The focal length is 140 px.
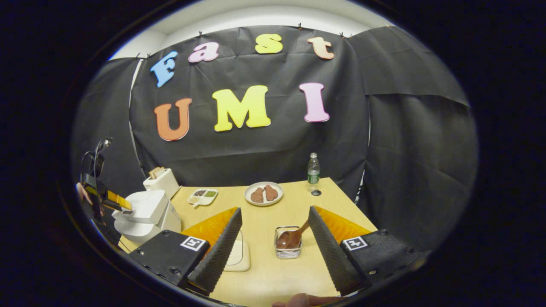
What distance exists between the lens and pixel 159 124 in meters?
0.67

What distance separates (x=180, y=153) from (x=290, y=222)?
0.81m

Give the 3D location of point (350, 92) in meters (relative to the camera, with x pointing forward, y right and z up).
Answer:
(0.812, 0.575, 0.545)

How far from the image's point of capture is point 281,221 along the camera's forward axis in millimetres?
486

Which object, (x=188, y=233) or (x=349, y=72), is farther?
(x=349, y=72)

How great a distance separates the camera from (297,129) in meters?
0.84

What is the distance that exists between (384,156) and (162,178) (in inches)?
56.45

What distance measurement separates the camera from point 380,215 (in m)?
0.71

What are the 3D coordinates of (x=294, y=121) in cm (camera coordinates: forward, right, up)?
(83.7, 13.2, 24.6)

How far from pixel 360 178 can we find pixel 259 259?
104.1cm

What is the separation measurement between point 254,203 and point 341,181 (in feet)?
2.43

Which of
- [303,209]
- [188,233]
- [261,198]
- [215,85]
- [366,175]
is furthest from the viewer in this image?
[366,175]

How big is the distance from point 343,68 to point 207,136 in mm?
1163

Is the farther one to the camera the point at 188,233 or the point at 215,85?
the point at 215,85

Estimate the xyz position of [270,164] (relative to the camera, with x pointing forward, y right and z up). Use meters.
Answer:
(0.880, -0.024, -0.060)

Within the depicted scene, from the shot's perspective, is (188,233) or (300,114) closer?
(188,233)

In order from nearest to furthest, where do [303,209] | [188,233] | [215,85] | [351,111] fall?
[188,233] → [303,209] → [215,85] → [351,111]

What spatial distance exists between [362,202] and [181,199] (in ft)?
4.52

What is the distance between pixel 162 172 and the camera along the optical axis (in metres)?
0.62

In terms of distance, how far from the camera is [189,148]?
0.78m

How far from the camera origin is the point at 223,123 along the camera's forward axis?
0.81 meters

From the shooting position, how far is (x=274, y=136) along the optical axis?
848 mm

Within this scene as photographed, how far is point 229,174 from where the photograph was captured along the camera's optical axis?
0.87 m
